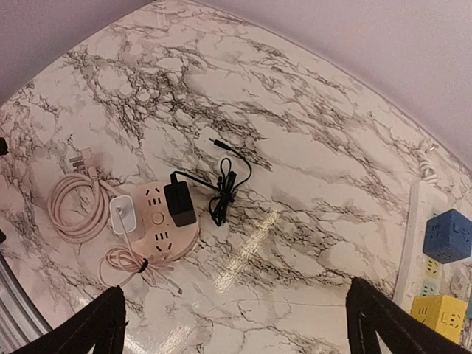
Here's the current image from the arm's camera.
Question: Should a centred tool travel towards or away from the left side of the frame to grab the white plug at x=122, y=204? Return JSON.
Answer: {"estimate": "towards"}

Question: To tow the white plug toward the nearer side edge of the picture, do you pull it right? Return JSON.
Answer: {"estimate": "no"}

